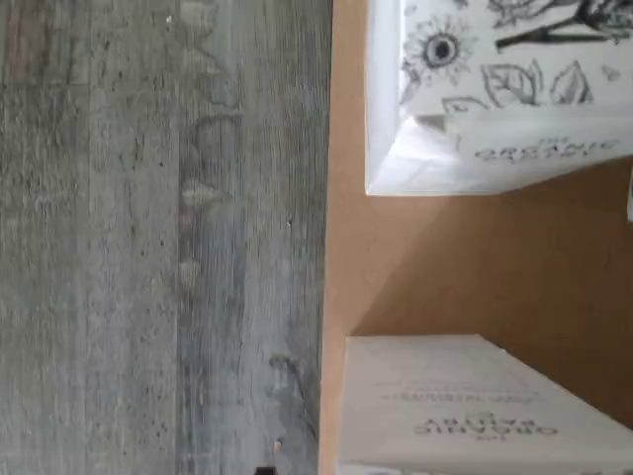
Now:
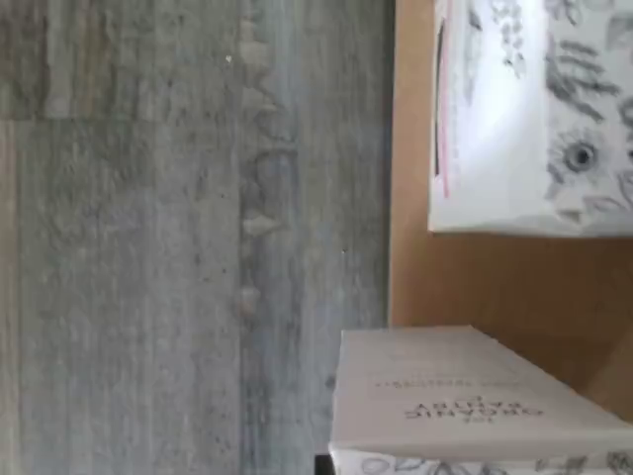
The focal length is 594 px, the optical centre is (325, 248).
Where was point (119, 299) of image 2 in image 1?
[50, 272]
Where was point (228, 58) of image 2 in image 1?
[169, 19]
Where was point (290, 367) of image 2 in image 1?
[231, 346]
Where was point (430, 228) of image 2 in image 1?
[366, 191]
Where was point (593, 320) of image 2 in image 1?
[541, 292]
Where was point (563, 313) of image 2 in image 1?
[508, 284]
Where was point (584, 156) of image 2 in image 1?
[444, 49]
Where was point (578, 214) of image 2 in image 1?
[442, 121]
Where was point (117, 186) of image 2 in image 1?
[49, 153]
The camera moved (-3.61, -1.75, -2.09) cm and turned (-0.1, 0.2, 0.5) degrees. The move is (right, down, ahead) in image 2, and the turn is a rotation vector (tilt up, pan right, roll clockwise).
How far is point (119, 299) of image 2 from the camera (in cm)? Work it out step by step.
Same point in image 1: (50, 272)
Lens distortion: small
Corrected for the turn = (50, 272) rotated by (0.1, -0.2, -0.5) degrees = (48, 273)
Disparity in x = 48 - 119 = -71 px
Pixels from centre = 48 - 325 = -277 px
Depth = (focal length * move right - pixels from centre * move ahead) / disparity = (594 * (-3.61) - (-277) * (-2.09)) / (-71) = (-2144.34 - 578.93) / (-71) = -2723.27 / (-71) = 38.4 cm
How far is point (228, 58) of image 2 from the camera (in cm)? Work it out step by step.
Same point in image 1: (169, 19)
Lens distortion: small
Corrected for the turn = (169, 19) rotated by (0.1, -0.2, -0.5) degrees = (165, 19)
Disparity in x = 165 - 228 = -63 px
Pixels from centre = 165 - 325 = -160 px
Depth = (focal length * move right - pixels from centre * move ahead) / disparity = (594 * (-3.61) - (-160) * (-2.09)) / (-63) = (-2144.34 - 334.4) / (-63) = -2478.74 / (-63) = 39.3 cm
